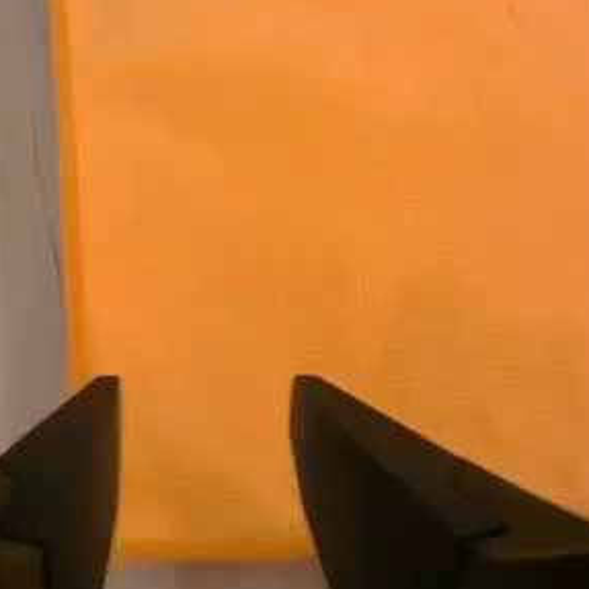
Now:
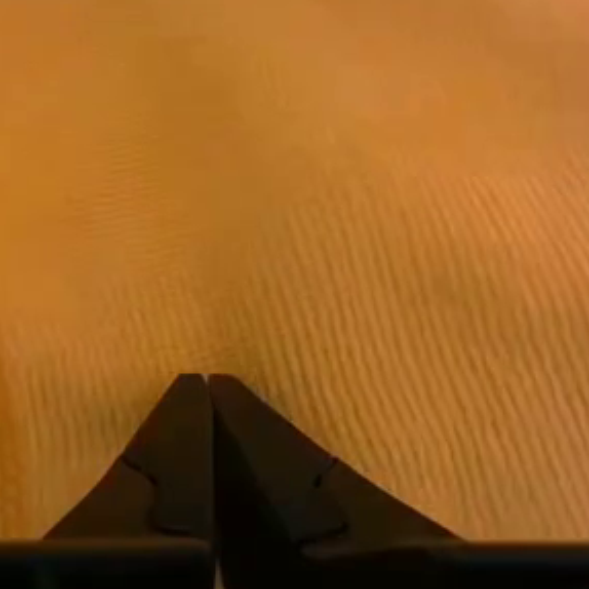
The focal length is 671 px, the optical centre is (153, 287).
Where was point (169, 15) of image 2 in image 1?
out of view
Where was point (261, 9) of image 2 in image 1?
out of view
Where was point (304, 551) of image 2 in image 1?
on the gripper
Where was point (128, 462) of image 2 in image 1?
on the gripper
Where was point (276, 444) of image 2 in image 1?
on the gripper
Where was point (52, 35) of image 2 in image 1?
out of view
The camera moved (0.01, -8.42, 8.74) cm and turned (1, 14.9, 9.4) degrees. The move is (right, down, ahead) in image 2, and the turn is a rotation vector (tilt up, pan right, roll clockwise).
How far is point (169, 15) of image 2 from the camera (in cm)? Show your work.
Match in image 1: out of view, so can't triangulate
Depth ~ 12.9 cm
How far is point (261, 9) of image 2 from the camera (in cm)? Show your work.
Match in image 1: out of view, so can't triangulate
Depth ~ 12.7 cm
